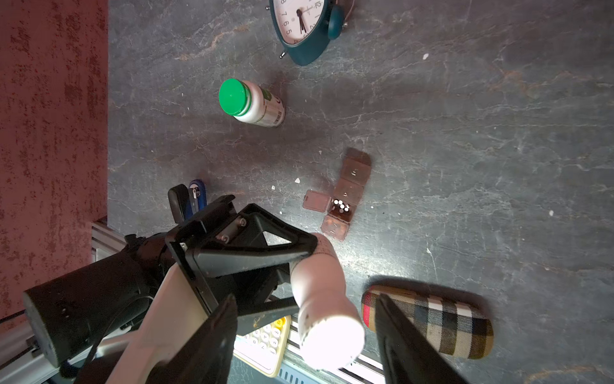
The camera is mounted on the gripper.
true width of the white bottle at (246,101) = 0.047 m.
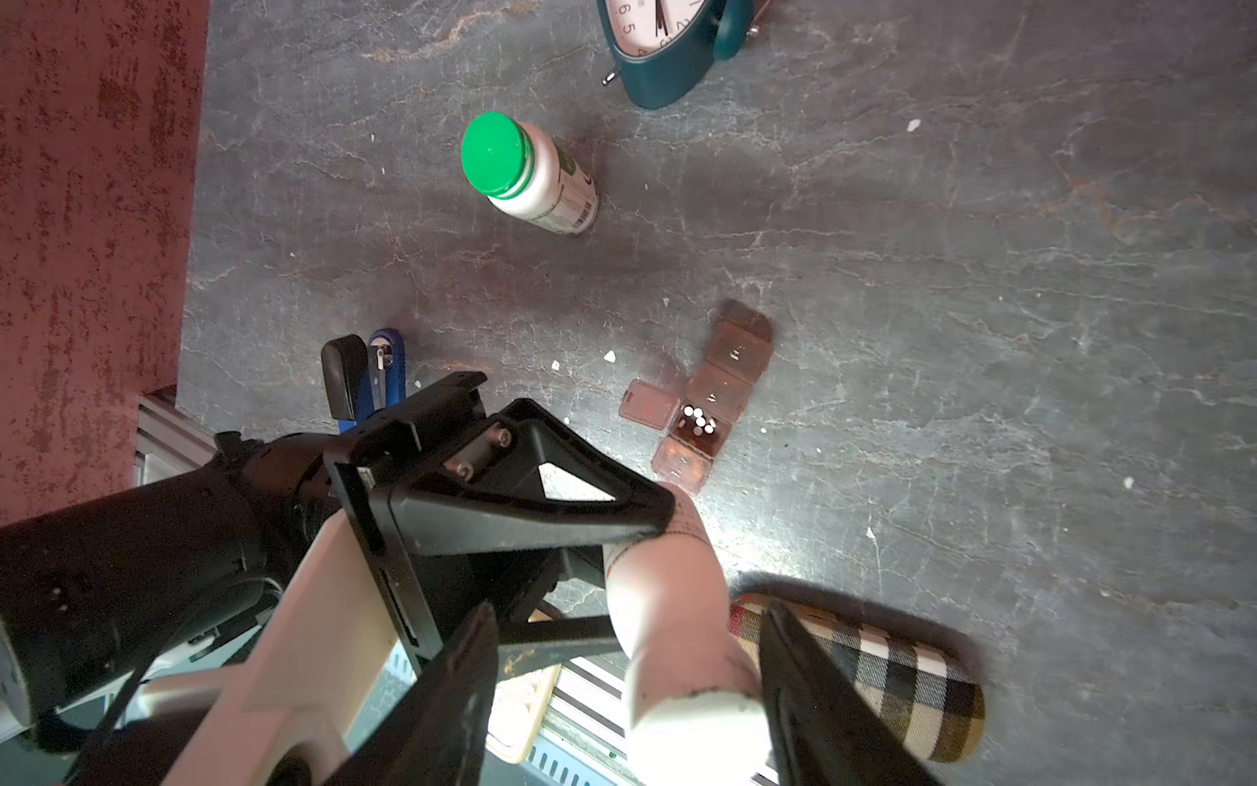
true width of the green cap at (495,140) = 0.041 m.
